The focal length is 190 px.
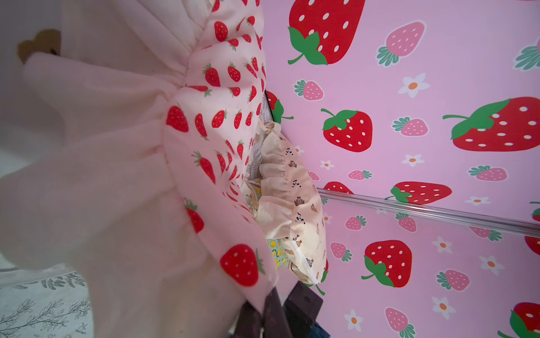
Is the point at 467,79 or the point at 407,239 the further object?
the point at 407,239

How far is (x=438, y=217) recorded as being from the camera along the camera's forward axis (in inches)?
30.40

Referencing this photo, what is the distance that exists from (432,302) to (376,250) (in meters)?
0.213

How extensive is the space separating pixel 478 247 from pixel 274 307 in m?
1.023

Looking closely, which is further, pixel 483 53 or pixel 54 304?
pixel 483 53

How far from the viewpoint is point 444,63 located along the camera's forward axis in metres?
0.416

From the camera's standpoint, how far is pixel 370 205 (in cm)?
88.6

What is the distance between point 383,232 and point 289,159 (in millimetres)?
546

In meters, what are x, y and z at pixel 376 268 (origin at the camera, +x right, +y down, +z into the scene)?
(0.448, 0.355, 0.753)

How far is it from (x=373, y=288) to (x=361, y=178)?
0.400m

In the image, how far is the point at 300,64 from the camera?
1.775ft

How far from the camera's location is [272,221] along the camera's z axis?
1.504ft

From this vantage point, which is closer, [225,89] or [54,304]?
[225,89]

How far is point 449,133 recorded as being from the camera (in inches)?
20.83

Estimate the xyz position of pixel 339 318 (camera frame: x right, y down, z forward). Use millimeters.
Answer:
(281, 506, 707)

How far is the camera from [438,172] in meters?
0.640

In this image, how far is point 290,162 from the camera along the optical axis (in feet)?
2.040

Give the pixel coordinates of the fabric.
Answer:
[210,164]
